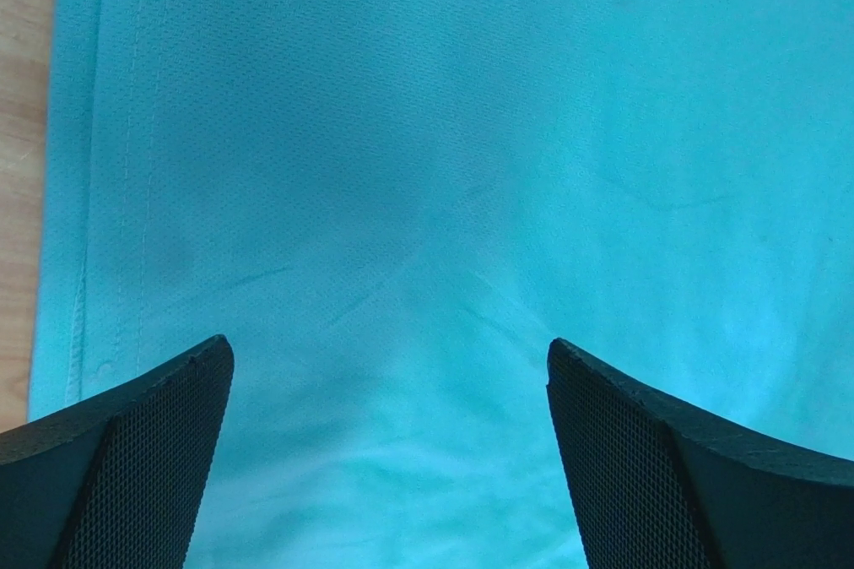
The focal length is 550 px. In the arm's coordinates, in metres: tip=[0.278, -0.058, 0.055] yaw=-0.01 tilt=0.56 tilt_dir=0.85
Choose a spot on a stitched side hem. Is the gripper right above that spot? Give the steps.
Stitched side hem: at (83, 224)
Spot straight below the gripper: (334, 275)
Gap right in the image ≈ -0.072 m
Gap up in the image ≈ 0.028 m
Image right, in the arm's axes = (cos(yaw), sin(yaw)) = (cos(-0.01), sin(-0.01)) = (1.000, -0.010)
Image up, in the arm's axes = (-sin(yaw), cos(yaw)) = (0.010, 1.000)
Move = gap right * image right + gap up * image up = -0.072 * (1.000, -0.010) + 0.028 * (0.010, 1.000) = (-0.072, 0.029) m
New position = tip + move = (0.278, -0.058) + (-0.072, 0.029) = (0.206, -0.029) m
Length of the move = sqrt((-0.072)^2 + 0.029^2) = 0.078 m
Lined up (within 0.02 m)? 0.078 >= 0.02, so no
